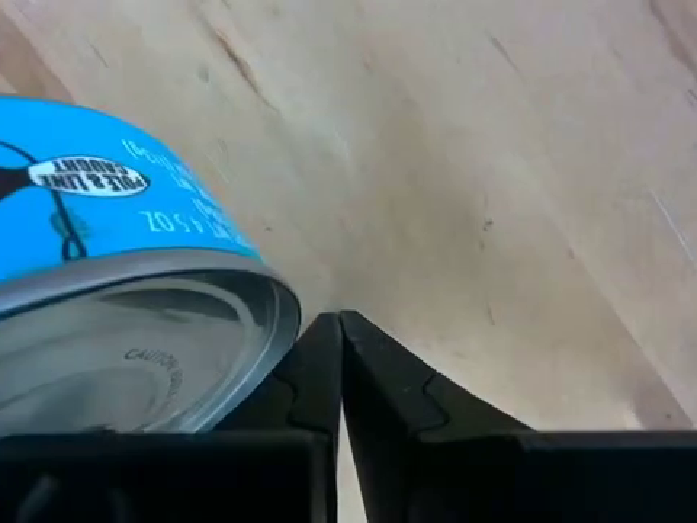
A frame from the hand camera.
How far does the camera sit from the point at (459, 330)? A rough figure will do.
11 cm
What's the z-distance of the point at (296, 118) from the camera? A rough figure will do.
10 cm
Checking: how far is the point at (583, 420) from my camera right now? A rough figure will do.
11 cm
Depth estimate for the point at (346, 311), please. A rough figure will do.
11 cm
The point at (572, 122) — depth? A rough figure will do.
10 cm
